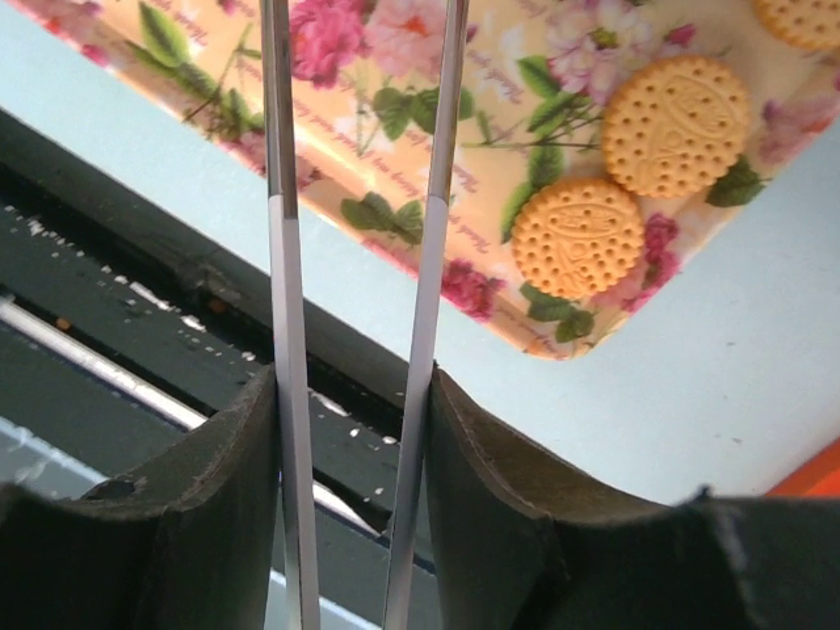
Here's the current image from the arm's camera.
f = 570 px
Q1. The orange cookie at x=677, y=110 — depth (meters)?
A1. It's about 0.190 m away.

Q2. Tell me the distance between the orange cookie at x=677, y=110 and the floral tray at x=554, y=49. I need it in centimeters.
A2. About 4.7 cm, straight-line.

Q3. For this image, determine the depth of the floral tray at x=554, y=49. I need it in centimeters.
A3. It's roughly 19.6 cm from the lens.

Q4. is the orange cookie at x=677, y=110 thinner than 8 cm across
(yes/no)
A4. Yes

